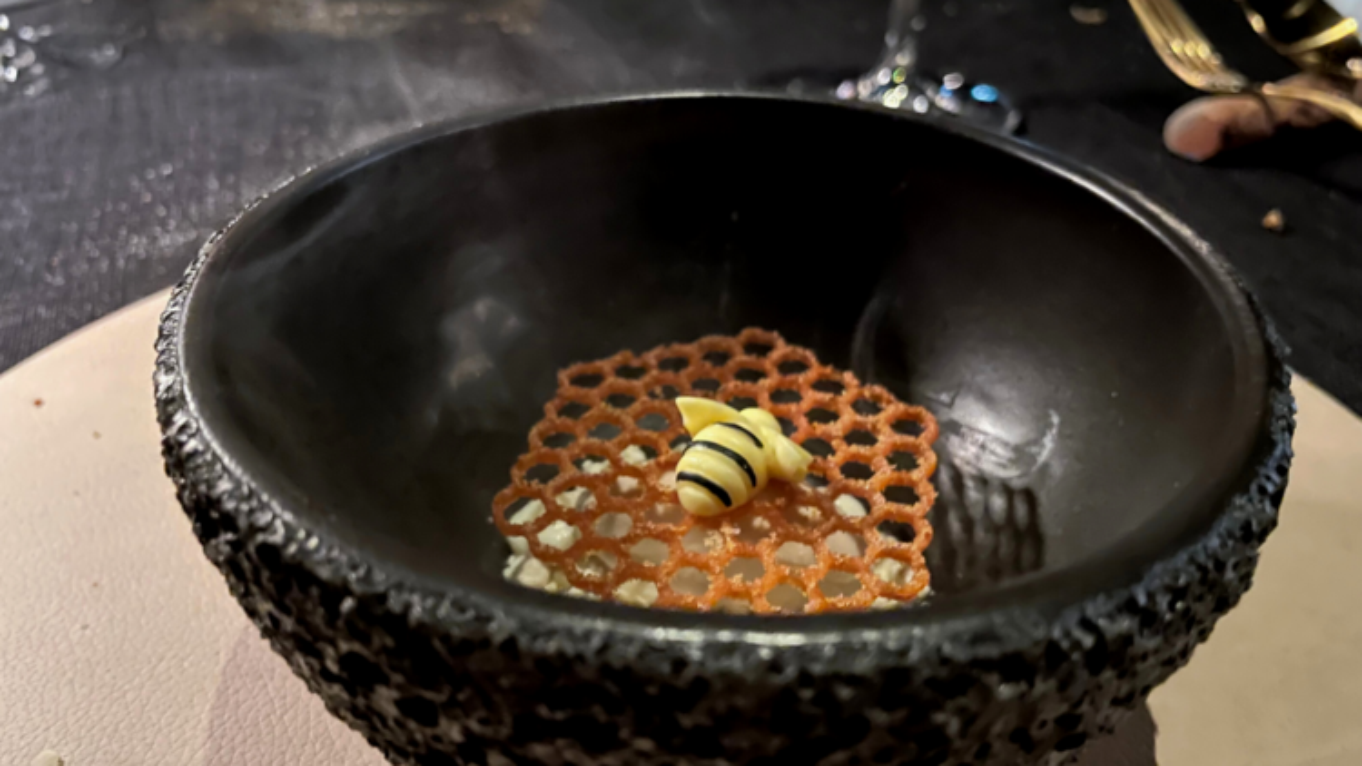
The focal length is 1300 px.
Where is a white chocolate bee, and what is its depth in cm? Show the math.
Position in the image: (732, 456)
Endpoints: (676, 467), (812, 456)
Size in the image = √((812 - 676)² + (467 - 456)²) = 136 px
Physical size ≈ 1.8 cm
Distance = focal length · physical size / size in the image = 1300 · 1.8 / 136 = 17.2 cm
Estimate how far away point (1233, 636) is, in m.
0.17
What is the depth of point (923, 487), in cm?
18.4
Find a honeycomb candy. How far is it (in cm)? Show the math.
Position in the image: (750, 547)
Endpoints: (511, 481), (932, 492)
Size in the image = √((932 - 511)² + (492 - 481)²) = 421 px
Physical size ≈ 5.9 cm
Distance = focal length · physical size / size in the image = 1300 · 5.9 / 421 = 18.2 cm
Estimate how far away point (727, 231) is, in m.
0.20
